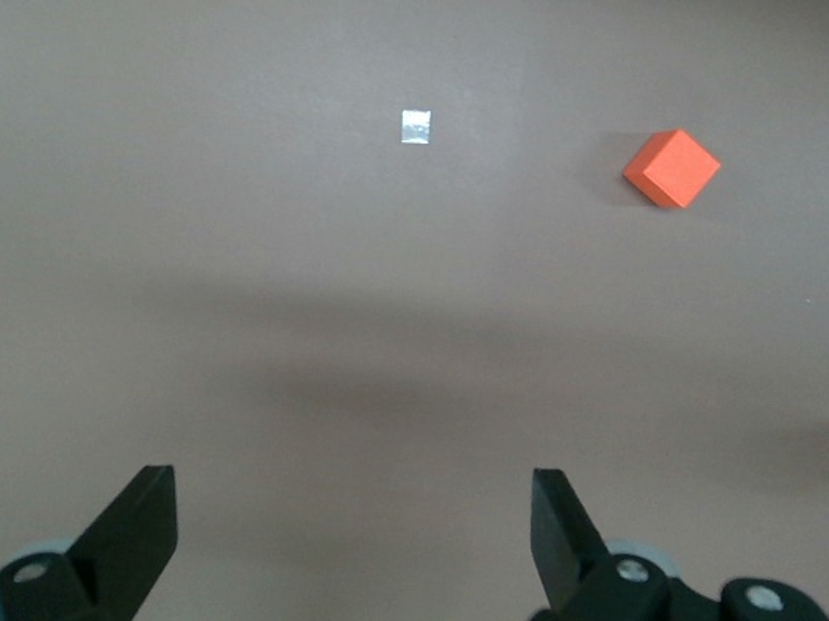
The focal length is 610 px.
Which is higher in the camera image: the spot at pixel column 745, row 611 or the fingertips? the fingertips
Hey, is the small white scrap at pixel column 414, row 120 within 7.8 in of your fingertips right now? no
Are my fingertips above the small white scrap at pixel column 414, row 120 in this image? no
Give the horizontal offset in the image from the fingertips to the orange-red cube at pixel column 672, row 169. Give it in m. 0.246 m right
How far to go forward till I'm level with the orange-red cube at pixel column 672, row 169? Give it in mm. ~358 mm
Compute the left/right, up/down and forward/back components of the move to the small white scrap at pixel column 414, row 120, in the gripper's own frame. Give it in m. 0.029 m right / 0.148 m up / 0.402 m forward
